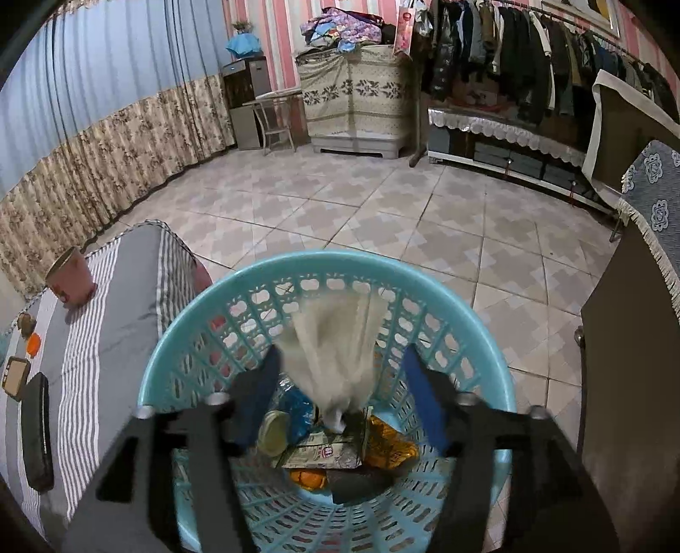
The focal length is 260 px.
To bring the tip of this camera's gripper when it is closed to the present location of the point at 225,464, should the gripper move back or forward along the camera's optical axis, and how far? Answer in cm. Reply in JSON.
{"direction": "back", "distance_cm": 8.2}

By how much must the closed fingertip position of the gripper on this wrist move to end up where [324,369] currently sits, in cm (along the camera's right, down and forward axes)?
(-1.1, 1.9, 2.7)

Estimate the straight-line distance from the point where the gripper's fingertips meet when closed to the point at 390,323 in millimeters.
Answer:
114

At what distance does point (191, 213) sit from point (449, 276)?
1.543 meters

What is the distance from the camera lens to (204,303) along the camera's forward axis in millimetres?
192

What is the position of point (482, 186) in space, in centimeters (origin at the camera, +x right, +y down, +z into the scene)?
(87.2, -56.9, 137.1)

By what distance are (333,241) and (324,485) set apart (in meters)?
0.922

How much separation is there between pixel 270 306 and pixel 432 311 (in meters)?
0.142

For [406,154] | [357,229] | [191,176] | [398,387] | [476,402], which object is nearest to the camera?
[476,402]

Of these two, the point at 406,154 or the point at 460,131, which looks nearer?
the point at 460,131

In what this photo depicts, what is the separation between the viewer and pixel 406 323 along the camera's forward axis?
0.765 ft

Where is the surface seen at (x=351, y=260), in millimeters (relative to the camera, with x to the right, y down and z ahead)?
(8, -15, 213)

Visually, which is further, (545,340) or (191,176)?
(191,176)

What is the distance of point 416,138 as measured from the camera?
68.03 inches

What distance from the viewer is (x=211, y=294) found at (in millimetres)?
196

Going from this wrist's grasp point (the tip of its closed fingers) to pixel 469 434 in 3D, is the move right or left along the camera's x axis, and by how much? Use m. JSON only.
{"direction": "right", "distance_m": 0.035}

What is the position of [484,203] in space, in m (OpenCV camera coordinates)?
(0.778, -0.408, 1.223)

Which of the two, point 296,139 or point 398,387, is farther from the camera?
point 296,139

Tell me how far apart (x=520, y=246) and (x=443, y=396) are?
1173mm

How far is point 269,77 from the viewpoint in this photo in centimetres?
202.3

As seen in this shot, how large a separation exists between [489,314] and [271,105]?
2.467 metres

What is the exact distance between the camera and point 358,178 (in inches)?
59.83

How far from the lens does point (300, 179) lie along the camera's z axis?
1589 millimetres

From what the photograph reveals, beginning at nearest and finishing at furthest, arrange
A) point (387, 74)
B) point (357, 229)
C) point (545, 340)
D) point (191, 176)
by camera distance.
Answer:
1. point (545, 340)
2. point (357, 229)
3. point (387, 74)
4. point (191, 176)

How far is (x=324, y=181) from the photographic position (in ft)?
4.990

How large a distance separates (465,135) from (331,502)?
1.897m

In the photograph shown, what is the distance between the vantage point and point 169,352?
16.4cm
